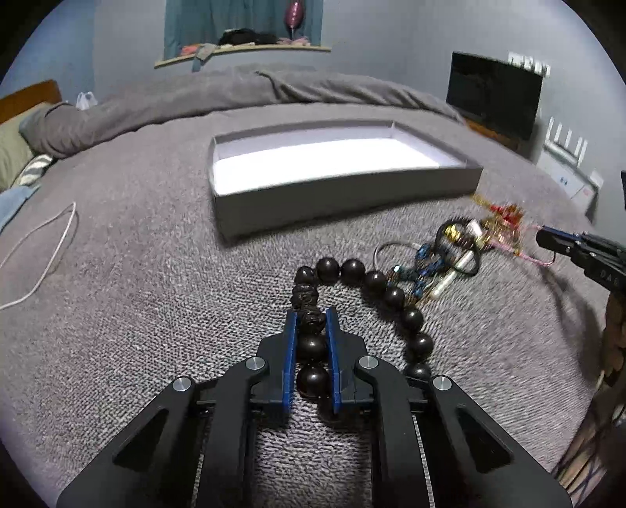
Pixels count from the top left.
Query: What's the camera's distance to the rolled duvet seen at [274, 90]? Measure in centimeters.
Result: Looks like 60.6 cm.
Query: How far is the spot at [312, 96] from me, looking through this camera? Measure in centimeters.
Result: Close to 63.1 cm.
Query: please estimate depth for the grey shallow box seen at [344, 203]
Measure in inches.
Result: The depth is 7.2 in.
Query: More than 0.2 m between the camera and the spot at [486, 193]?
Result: Yes.
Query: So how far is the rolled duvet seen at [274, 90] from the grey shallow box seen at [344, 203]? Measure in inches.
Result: My estimate is 25.7 in.
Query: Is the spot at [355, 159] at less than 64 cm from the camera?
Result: Yes.
